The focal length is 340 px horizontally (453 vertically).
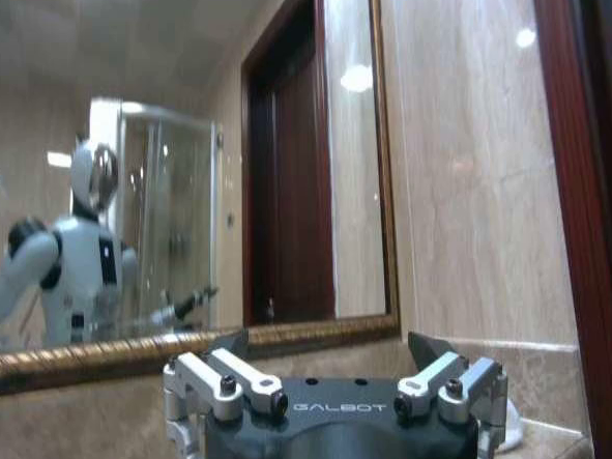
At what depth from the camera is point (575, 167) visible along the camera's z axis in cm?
64.1

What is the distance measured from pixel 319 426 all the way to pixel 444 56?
0.99 metres

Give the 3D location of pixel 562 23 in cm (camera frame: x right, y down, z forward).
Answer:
(52.9, -31.8, 67.9)

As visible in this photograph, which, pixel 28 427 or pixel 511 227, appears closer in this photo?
pixel 28 427

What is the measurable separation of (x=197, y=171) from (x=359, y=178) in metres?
1.15

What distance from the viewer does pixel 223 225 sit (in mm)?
1968

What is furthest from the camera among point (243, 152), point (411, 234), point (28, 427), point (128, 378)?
point (243, 152)

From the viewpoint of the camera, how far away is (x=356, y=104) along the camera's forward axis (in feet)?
3.88

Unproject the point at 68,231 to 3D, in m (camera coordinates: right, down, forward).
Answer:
(-0.786, 0.005, 1.125)

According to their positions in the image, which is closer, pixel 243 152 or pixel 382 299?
pixel 382 299

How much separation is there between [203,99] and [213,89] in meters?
0.10

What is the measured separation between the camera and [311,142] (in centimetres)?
155.7

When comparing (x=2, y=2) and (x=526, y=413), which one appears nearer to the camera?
(x=526, y=413)

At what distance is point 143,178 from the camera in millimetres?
1895

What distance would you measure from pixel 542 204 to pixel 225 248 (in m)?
1.55

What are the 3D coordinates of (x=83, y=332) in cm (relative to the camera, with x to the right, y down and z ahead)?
(-71.8, 24.8, 109.4)

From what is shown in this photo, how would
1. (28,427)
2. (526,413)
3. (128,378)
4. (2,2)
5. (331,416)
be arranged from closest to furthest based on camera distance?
(331,416)
(28,427)
(128,378)
(526,413)
(2,2)

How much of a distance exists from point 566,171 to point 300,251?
105.2 cm

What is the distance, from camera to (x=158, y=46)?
7.343 ft

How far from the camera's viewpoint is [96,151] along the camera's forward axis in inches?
48.74

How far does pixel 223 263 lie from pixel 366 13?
1.22 metres

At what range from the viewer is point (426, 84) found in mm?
968

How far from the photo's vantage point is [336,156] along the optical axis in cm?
125.3
